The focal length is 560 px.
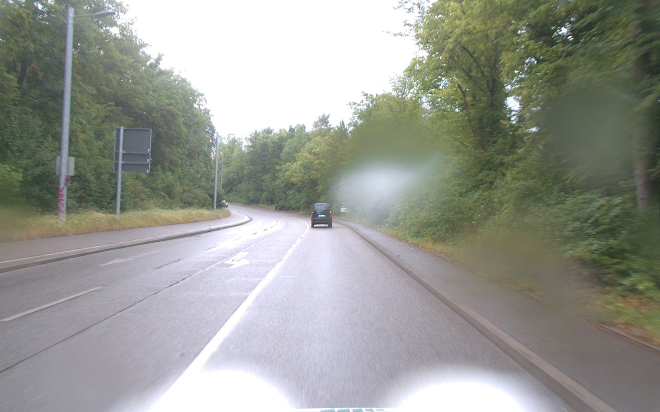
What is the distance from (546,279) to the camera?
10.1 m

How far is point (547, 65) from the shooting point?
13981 millimetres

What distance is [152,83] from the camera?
53.9 meters

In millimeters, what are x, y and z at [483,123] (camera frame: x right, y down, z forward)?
(6139, -3135, 22992)

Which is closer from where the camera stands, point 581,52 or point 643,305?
point 643,305

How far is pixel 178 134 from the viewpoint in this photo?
50.5 metres

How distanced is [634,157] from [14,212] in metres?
21.3

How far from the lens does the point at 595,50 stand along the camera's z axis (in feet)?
29.0

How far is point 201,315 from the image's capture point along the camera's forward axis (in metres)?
7.73

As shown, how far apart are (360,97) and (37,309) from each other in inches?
2379

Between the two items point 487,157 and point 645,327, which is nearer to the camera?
point 645,327

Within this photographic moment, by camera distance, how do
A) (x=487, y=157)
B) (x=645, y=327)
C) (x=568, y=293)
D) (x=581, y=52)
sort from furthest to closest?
1. (x=487, y=157)
2. (x=581, y=52)
3. (x=568, y=293)
4. (x=645, y=327)

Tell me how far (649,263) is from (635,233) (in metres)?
0.66

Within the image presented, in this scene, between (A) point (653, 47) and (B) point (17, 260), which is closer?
(A) point (653, 47)

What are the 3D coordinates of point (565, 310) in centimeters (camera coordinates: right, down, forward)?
(318, 141, 765)

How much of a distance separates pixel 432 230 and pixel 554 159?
6139mm

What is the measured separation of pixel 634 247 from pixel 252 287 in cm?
661

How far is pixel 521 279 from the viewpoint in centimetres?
1012

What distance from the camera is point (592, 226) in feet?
33.8

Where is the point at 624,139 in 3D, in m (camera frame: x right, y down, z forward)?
(5.38, -1.13, 10.34)

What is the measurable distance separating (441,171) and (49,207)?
17931 mm

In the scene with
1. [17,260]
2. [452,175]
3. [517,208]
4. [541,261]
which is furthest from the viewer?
[452,175]

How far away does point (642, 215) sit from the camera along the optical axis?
855cm
